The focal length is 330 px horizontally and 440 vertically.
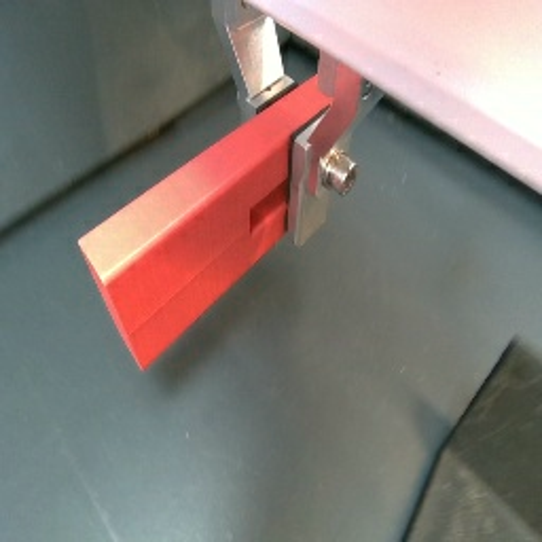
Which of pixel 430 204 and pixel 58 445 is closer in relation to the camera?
pixel 58 445

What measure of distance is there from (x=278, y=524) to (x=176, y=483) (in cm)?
4.0

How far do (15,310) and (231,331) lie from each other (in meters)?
0.10

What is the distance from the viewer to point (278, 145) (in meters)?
0.12

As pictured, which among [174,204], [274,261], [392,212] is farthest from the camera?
[392,212]

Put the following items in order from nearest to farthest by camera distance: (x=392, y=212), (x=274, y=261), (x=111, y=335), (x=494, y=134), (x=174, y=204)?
1. (x=494, y=134)
2. (x=174, y=204)
3. (x=111, y=335)
4. (x=274, y=261)
5. (x=392, y=212)

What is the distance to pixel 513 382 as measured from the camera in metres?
0.12

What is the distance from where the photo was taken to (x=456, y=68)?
2.47 inches

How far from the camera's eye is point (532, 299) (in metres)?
0.17

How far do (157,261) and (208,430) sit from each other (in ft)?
0.20

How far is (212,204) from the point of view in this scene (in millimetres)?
112

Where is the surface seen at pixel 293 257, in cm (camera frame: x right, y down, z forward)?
(1.5, -0.6, 17.9)

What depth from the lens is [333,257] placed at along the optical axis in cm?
18.0

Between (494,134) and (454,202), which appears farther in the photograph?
(454,202)

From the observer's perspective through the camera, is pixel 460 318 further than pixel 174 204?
Yes

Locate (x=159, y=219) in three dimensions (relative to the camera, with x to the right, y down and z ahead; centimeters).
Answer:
(-3.3, -1.3, 10.5)

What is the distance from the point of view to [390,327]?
0.530 ft

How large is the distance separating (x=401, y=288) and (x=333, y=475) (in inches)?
3.21

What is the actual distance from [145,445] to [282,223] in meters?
0.09

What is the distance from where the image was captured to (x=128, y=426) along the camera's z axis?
134mm

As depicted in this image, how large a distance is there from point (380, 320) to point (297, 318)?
0.04 metres

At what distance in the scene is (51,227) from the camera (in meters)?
0.18

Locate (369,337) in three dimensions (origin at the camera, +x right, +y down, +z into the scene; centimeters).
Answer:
(5.0, 2.3, 15.8)
